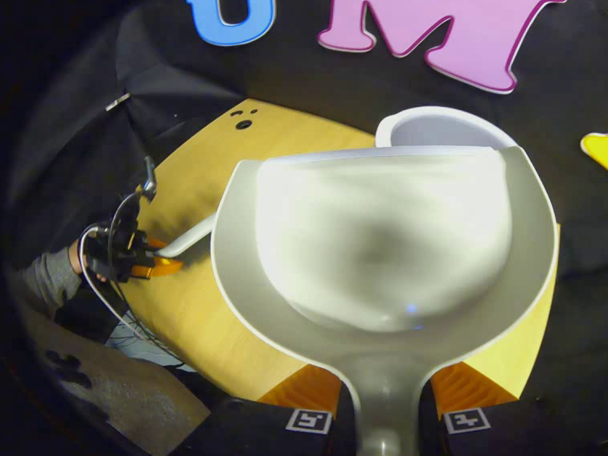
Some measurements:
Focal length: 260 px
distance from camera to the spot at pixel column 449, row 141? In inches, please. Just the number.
15.4

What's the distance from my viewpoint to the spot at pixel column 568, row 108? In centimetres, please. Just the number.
18.4

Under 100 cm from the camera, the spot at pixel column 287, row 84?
Yes.

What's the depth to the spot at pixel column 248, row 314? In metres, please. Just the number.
0.132

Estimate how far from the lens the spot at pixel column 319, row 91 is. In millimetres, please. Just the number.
556

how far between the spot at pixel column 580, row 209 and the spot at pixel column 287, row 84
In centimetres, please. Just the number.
78.9

